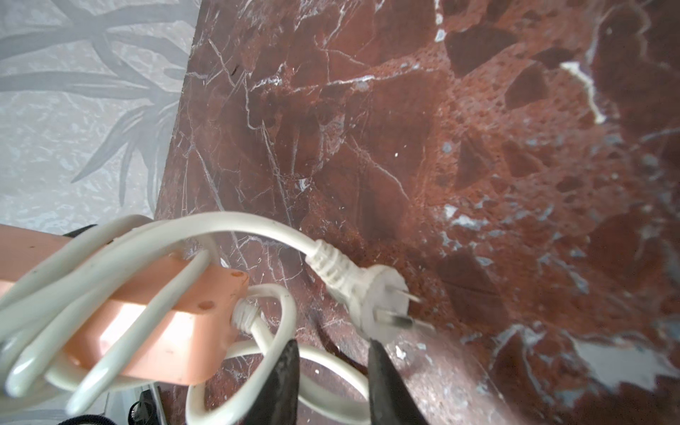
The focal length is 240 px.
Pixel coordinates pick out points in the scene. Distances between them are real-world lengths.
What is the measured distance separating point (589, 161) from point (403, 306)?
0.092 m

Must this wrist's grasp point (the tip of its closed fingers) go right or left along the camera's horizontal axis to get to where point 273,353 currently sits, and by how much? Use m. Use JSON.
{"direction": "left", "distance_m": 0.023}

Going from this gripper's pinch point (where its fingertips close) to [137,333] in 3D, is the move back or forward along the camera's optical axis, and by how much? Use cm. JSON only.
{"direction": "back", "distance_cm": 1.7}

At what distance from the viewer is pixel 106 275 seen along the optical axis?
0.079m

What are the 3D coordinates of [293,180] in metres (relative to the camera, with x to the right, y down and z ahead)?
(-0.032, -0.026, 0.196)

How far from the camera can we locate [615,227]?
3.23 inches

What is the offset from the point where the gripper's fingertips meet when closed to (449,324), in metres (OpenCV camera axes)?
(0.054, -0.002, 0.017)

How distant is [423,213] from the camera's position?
0.409 feet

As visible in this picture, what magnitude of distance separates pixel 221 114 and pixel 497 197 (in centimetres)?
30.8

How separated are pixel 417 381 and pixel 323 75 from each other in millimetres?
196

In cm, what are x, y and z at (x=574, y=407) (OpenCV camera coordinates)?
(8.5, 6.4, 8.4)

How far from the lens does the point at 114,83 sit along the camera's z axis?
38.8 centimetres

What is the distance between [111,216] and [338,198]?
0.498 meters

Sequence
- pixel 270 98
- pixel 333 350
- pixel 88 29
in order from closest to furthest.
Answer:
pixel 333 350
pixel 270 98
pixel 88 29

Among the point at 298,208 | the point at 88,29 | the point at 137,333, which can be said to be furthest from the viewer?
the point at 88,29

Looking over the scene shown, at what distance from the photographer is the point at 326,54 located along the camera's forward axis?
0.185 m

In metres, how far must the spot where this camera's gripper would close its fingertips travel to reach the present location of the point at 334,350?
0.066

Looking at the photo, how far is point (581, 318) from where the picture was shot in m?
0.085

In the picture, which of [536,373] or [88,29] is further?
[88,29]

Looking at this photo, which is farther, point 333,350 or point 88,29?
point 88,29

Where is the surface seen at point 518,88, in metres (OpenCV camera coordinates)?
(0.081, -0.051, 0.104)

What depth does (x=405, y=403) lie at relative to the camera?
64 millimetres

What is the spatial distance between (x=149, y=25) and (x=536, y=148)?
0.553 metres

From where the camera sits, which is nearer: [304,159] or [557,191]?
[557,191]

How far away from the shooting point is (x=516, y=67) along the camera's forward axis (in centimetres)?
10.5

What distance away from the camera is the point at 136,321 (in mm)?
80

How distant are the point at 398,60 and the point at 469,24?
0.038 meters
